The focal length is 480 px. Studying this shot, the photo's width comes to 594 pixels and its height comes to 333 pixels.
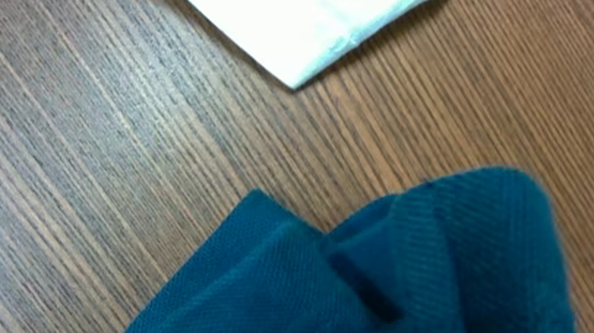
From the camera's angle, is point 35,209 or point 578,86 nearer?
point 35,209

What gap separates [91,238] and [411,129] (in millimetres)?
98

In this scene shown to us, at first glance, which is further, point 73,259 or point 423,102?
point 423,102

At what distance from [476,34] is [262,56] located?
7.2cm

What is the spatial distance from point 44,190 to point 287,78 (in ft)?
0.239

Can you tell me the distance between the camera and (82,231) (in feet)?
0.421

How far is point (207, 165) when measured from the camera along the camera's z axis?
136mm

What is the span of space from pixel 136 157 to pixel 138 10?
42 mm

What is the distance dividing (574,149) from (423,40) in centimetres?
6.3

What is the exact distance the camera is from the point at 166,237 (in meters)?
0.131

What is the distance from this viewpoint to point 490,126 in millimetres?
152

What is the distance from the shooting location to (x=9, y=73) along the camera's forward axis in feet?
0.435

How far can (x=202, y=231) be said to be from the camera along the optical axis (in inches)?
5.24

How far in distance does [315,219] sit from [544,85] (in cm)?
9.1

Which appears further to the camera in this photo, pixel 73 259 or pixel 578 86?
pixel 578 86

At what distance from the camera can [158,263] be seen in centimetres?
13.0

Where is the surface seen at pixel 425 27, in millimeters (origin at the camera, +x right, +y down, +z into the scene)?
(41, -45, 154)

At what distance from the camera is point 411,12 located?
15.4cm

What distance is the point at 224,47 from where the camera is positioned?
0.468 feet

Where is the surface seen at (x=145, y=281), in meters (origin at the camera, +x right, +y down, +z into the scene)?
(-0.041, 0.031, 0.128)

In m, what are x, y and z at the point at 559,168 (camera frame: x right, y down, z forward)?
(0.087, 0.001, 0.154)
